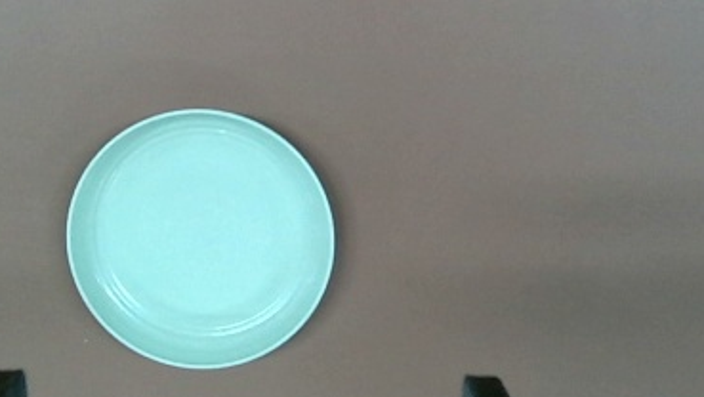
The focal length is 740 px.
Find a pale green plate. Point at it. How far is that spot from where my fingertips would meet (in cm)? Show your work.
Where the fingertips would meet: at (251, 392), depth ≈ 16.4 cm
Pale green plate: at (201, 239), depth ≈ 56.6 cm
Ahead = object depth - fingertip depth = 56.6 - 16.4 = 40.2 cm
Right of the fingertips ≈ -6.5 cm
Down from the fingertips ≈ 2.9 cm
Total distance = sqrt(ahead^2 + right^2 + down^2) = sqrt(40.2^2 + (-6.5)^2 + 2.9^2) = 40.8 cm
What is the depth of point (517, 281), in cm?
56.8
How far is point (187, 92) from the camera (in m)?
0.556
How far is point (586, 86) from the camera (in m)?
0.547
